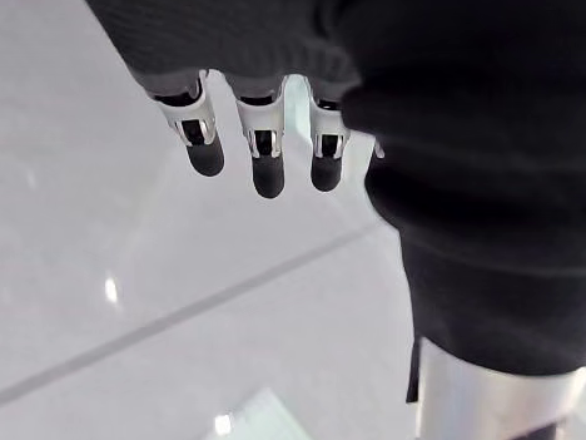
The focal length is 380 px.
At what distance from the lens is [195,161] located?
0.178 m

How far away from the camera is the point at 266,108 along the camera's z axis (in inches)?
5.76

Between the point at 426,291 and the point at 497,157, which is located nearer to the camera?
the point at 497,157

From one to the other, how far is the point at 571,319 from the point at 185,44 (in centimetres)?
8.8

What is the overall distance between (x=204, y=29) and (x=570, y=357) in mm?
87

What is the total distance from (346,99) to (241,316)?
632 mm

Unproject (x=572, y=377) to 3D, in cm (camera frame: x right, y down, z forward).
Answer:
(5.2, 3.0, 6.7)

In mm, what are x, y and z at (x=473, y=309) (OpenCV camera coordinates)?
(35, 17, 72)

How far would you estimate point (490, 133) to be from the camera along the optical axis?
0.050 metres

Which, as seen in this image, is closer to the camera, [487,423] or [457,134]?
[457,134]

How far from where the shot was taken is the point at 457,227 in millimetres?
59

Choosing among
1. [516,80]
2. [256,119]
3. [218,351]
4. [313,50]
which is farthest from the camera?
[218,351]

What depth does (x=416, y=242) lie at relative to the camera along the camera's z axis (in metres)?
0.068

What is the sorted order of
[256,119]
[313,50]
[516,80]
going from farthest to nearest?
[256,119] → [313,50] → [516,80]

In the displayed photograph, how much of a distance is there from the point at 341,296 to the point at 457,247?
2.467 ft

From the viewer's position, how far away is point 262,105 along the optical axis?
0.144 meters

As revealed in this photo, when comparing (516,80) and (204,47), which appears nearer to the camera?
(516,80)

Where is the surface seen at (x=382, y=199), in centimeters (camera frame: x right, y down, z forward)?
(1.6, -0.3, 6.8)

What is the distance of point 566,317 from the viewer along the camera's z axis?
2.45 inches

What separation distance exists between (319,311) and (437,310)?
68.3 cm

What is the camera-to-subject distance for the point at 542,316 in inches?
2.54

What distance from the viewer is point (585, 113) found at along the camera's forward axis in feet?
0.148

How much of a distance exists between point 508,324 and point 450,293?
12 millimetres
